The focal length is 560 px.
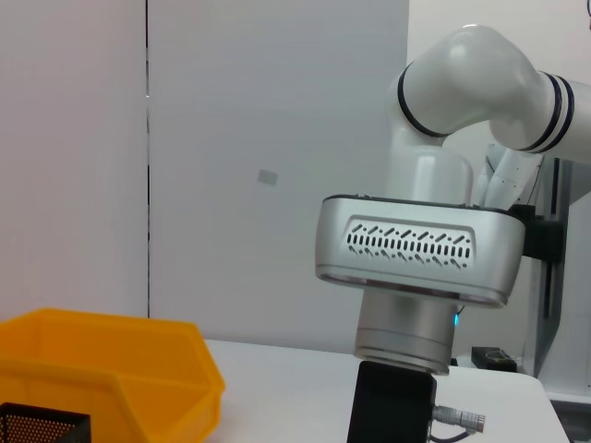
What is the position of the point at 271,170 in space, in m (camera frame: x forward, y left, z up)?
(0.872, 0.027, 0.084)

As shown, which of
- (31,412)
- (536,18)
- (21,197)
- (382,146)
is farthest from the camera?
(536,18)

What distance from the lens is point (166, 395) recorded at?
57.6 cm

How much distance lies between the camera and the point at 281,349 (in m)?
0.866

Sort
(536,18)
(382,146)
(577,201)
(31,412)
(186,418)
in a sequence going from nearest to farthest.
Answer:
(31,412), (186,418), (382,146), (577,201), (536,18)

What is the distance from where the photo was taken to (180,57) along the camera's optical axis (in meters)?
0.879

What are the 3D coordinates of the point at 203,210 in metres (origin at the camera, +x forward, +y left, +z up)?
(0.900, 0.137, 0.021)

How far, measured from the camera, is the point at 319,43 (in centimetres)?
83.7

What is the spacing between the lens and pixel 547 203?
1983 millimetres

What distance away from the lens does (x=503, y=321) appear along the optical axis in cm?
252.4

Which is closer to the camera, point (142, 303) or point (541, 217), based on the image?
point (142, 303)

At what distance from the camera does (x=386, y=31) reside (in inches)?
32.15

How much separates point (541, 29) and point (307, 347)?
2007 millimetres

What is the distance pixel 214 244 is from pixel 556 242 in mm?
1462

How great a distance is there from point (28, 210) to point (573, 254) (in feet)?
5.849

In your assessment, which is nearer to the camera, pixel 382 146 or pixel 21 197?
pixel 21 197

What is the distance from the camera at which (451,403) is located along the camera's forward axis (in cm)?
68.3

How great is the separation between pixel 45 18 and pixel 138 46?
0.721ft

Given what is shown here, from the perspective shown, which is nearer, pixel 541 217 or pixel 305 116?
pixel 305 116

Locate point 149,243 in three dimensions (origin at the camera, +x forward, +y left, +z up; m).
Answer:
(0.924, 0.229, -0.032)

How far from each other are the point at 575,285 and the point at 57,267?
1.748 metres

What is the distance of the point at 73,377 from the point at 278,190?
1.579 ft

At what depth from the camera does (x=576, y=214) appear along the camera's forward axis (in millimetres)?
1895
